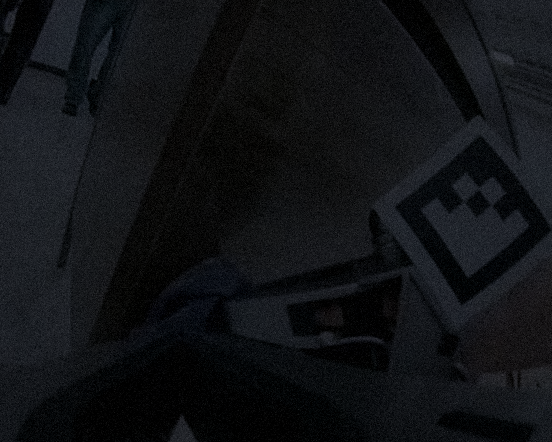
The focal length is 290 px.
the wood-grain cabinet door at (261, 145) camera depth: 0.192 m
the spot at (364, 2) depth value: 0.174 m
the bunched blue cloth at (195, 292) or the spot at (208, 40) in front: The spot at (208, 40)
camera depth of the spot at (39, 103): 1.394 m
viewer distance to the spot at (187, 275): 0.215 m
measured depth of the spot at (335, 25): 0.172 m
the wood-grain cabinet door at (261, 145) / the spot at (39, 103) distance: 2.099 m
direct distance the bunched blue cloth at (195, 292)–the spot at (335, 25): 0.205 m
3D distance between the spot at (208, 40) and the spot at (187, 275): 0.165 m
